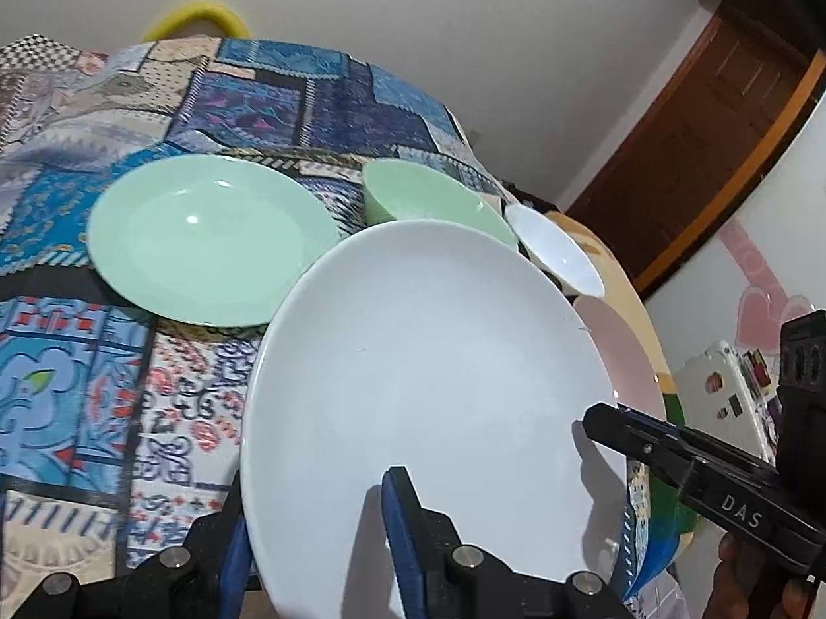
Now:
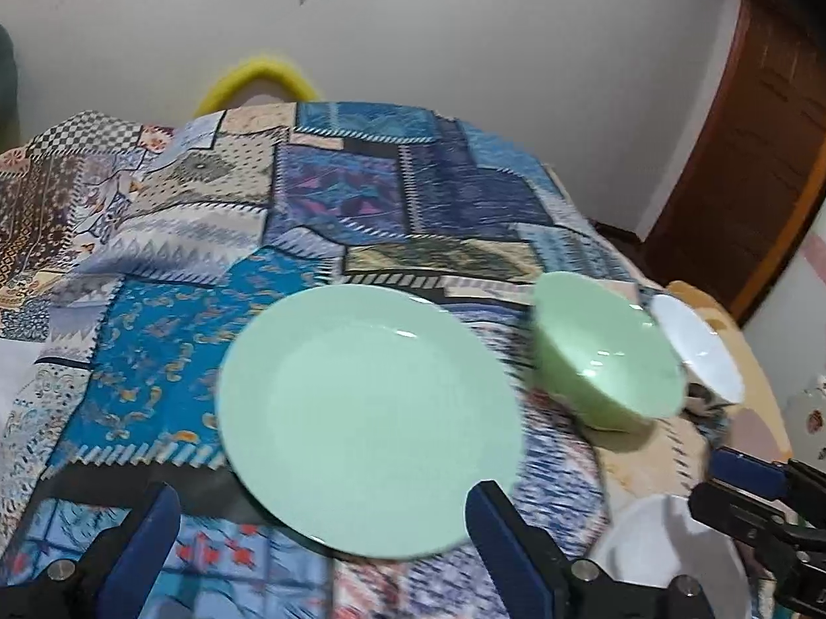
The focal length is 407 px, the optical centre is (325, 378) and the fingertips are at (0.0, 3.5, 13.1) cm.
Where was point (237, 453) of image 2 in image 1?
[96, 249]
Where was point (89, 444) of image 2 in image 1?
out of view
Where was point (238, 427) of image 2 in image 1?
[102, 235]
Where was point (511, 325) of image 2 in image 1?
[352, 198]
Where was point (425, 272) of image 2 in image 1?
[286, 158]
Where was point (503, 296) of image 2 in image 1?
[351, 178]
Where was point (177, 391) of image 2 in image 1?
[64, 221]
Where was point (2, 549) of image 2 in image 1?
out of view
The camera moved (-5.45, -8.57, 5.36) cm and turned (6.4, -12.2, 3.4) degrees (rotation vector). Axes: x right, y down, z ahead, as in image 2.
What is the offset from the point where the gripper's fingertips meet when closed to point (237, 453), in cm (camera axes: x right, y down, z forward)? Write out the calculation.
Same point in image 1: (96, 249)
Lens distortion: too large to triangulate
Estimated depth ≈ 19.9 cm
Right of the camera ≈ -4.4 cm
Down from the camera ≈ 3.8 cm
Offset = (right, down, depth) − fingertips = (-4.4, 3.8, 19.9) − (0.0, 3.5, 13.1) = (-4.4, 0.3, 6.8) cm
Would closing now pinch that exact spot? no
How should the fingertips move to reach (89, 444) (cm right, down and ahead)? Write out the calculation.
Same point in image 1: out of view, so can't triangulate
Estimated depth ≈ 22.6 cm
Right of the camera ≈ -15.1 cm
Down from the camera ≈ 4.3 cm
Offset = (right, down, depth) − fingertips = (-15.1, 4.3, 22.6) − (0.0, 3.5, 13.1) = (-15.1, 0.8, 9.5) cm
Would closing now pinch that exact spot? no
